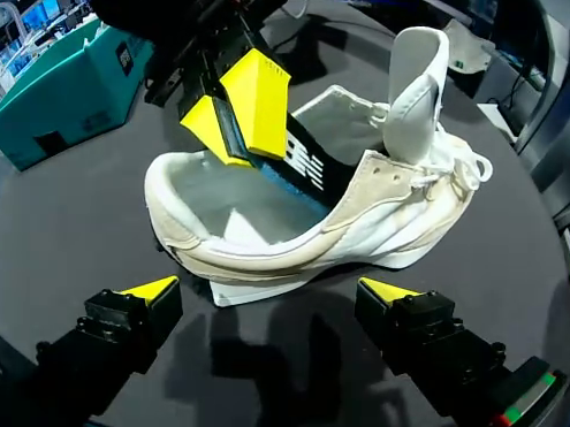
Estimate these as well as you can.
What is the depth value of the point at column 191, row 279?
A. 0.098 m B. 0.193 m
B.
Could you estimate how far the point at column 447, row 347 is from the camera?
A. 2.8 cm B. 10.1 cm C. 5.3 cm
C.
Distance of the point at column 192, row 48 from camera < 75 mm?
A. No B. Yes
A.
